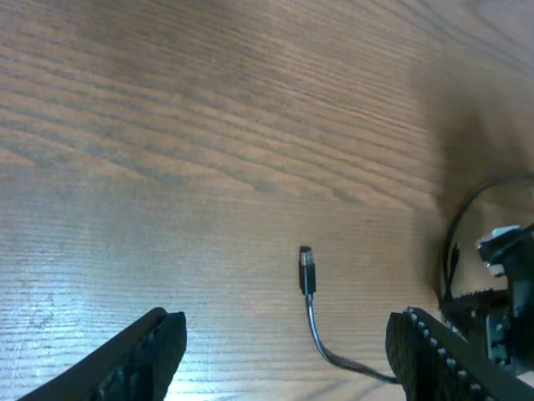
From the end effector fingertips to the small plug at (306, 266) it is 24.2 cm.
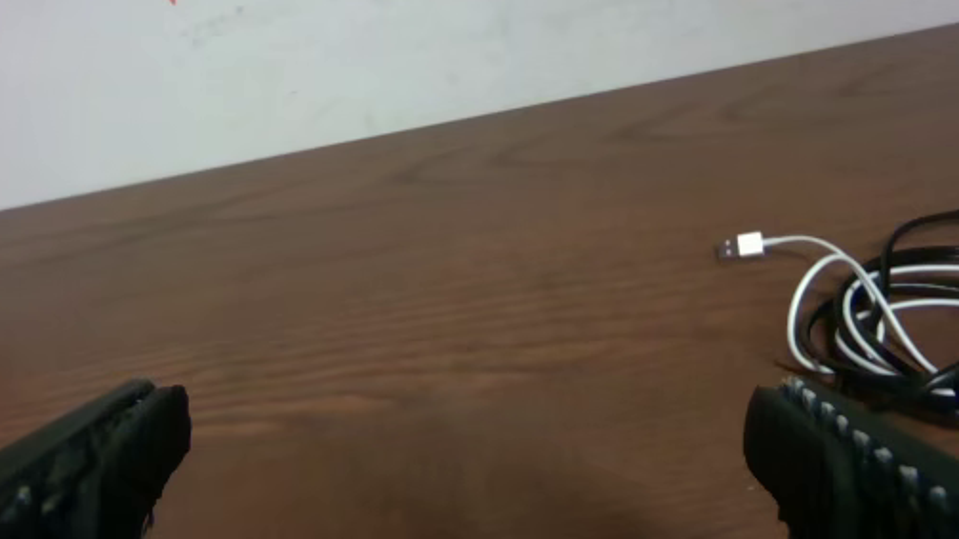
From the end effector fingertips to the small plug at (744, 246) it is 32.4 cm.
